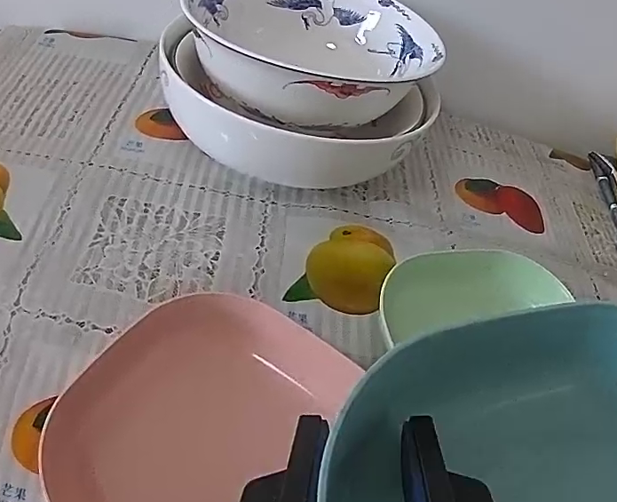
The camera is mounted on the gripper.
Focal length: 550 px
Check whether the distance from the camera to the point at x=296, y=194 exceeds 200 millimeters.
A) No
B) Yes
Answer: B
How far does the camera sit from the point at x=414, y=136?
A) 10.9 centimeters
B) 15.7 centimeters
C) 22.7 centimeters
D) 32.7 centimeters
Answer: D
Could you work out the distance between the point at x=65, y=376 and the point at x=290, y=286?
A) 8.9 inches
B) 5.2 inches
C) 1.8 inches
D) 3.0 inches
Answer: B
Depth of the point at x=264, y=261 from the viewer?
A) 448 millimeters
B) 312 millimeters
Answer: B
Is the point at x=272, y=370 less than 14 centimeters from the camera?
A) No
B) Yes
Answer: A
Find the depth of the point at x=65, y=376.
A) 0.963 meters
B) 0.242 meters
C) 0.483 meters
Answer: B
